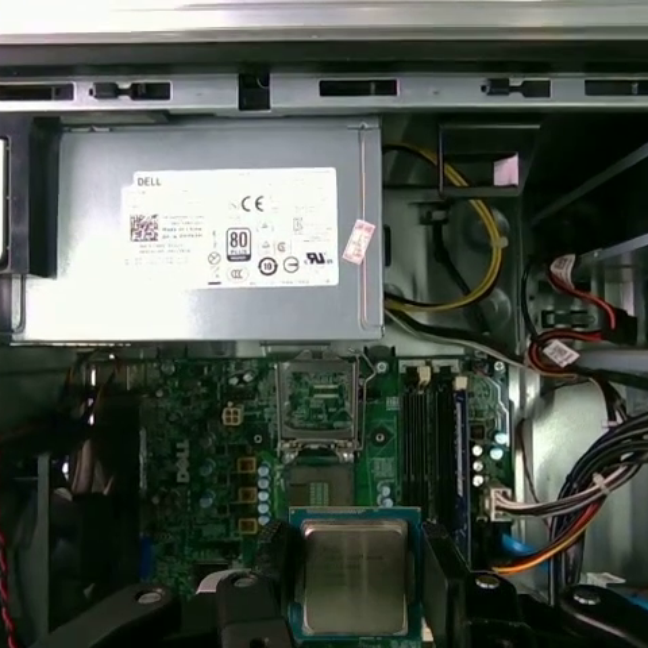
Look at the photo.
| required jaw opening for the grey power-supply box seen at (192,230) | 78mm |
| closer one (the grey power-supply box seen at (192,230), the cpu seen at (353,574)) | the cpu |
| the grey power-supply box seen at (192,230) tip-to-tip length | 116mm |
